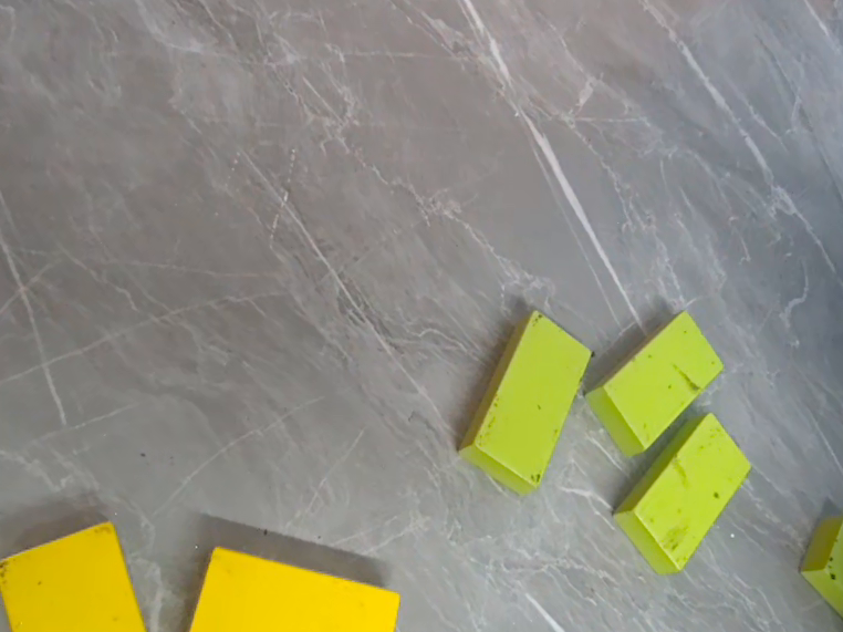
distance camera to the lime-green block at x=670, y=511: 292 mm
the green brick at x=670, y=369 camera depth: 312 mm
width of the lime-green block at x=670, y=511 in scene: 34 mm
